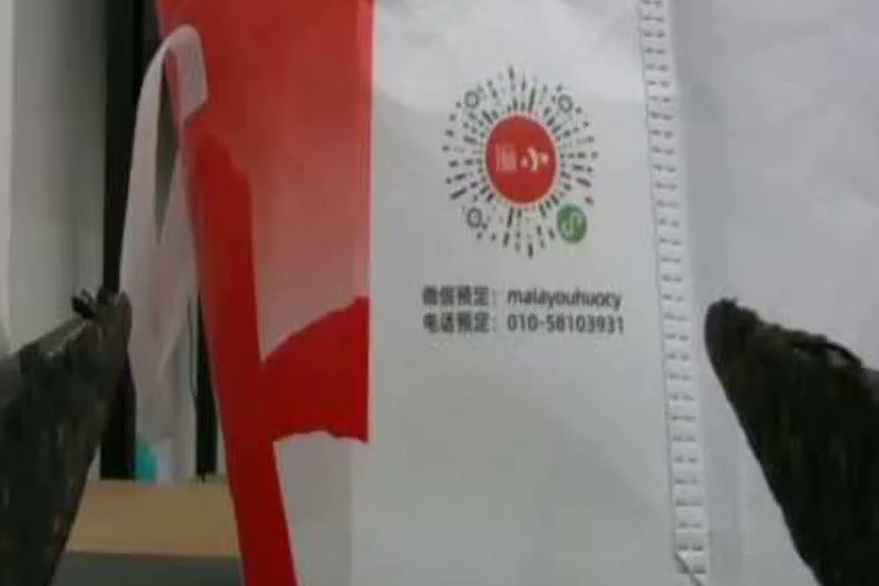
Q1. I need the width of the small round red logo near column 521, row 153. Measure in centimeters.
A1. 2.1

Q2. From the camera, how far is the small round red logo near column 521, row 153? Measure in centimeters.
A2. 20.4

